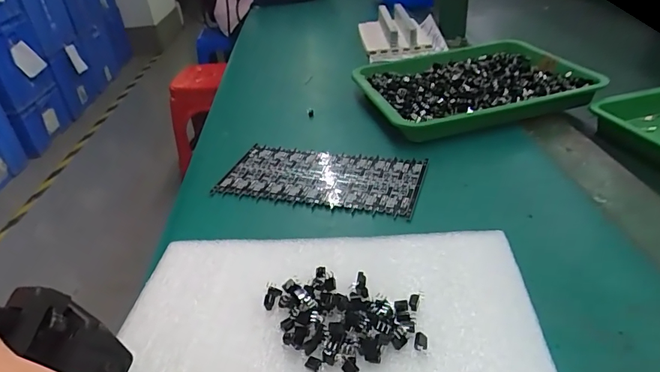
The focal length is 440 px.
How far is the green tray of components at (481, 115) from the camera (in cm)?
46.9
